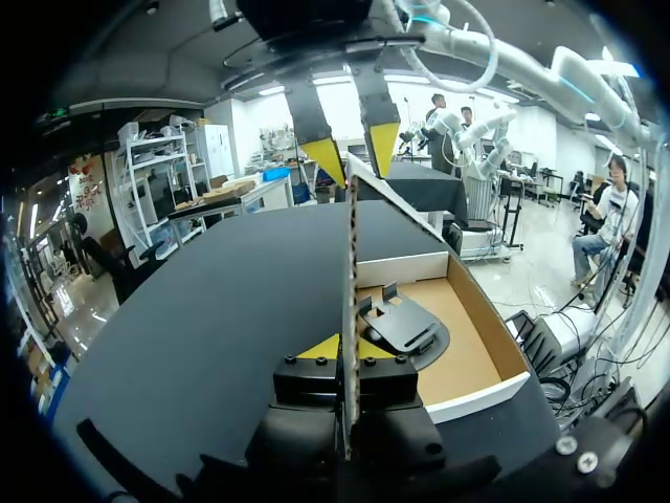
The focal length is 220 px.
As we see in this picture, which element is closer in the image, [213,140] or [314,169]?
[213,140]

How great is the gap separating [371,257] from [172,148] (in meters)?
3.699

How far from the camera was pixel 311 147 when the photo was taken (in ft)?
0.411

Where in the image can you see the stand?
(402, 327)

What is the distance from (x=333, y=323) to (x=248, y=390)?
4.91 inches

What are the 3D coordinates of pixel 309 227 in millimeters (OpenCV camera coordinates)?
(-88, -78, 543)

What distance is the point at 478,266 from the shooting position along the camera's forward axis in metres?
1.605

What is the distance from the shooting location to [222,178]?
5.716 feet

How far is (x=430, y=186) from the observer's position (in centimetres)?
110.7

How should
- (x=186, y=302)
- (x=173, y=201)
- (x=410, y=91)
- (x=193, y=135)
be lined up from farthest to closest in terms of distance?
1. (x=410, y=91)
2. (x=193, y=135)
3. (x=173, y=201)
4. (x=186, y=302)

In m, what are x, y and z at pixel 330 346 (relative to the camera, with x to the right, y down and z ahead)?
(-0.007, 0.040, 0.096)

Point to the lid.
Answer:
(351, 272)

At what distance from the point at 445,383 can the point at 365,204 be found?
0.610m

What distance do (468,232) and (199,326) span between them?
1755 millimetres

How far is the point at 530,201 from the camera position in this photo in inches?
138.61

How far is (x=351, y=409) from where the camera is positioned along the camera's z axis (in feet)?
0.207

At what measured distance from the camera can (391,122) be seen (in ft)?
0.390

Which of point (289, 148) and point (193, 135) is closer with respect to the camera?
point (193, 135)

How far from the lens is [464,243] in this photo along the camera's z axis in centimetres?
153.9
